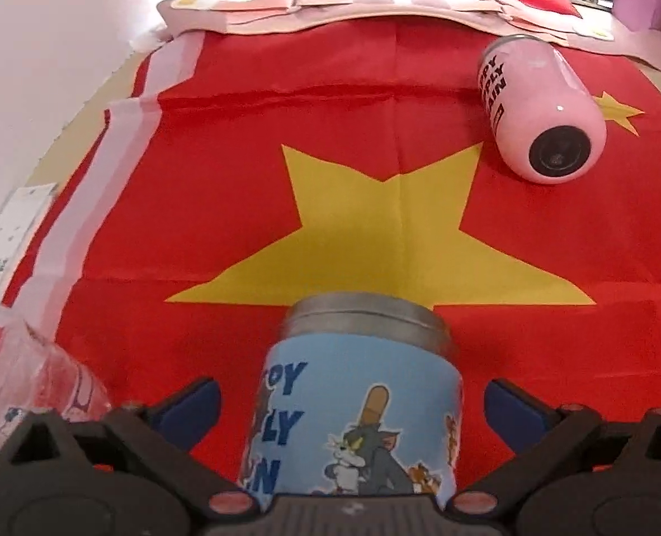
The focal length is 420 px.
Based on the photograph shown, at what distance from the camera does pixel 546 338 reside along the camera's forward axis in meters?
0.203

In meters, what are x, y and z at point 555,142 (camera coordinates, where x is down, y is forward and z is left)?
(-0.083, 0.233, -0.144)

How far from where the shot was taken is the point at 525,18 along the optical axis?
0.441 meters

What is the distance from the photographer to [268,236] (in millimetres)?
269

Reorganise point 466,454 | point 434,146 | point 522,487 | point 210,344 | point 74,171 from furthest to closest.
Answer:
1. point 74,171
2. point 434,146
3. point 210,344
4. point 466,454
5. point 522,487

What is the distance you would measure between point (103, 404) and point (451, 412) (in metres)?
0.180

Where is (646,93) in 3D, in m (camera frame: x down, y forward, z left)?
(-0.205, 0.340, -0.355)

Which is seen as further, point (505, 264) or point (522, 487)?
point (505, 264)

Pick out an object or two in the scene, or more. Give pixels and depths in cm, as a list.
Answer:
- pink cup (538, 115): 22.8 cm

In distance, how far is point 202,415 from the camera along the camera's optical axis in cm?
11.8

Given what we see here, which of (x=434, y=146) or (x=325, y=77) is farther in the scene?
(x=325, y=77)

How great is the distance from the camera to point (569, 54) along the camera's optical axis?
403mm

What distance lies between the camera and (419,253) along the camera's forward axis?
24.7 cm

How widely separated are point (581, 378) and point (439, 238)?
4.76 inches

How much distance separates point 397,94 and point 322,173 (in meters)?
0.126

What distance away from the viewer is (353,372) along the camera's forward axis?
0.120m

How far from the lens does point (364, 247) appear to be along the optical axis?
0.255 meters

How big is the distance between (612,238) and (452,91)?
200mm
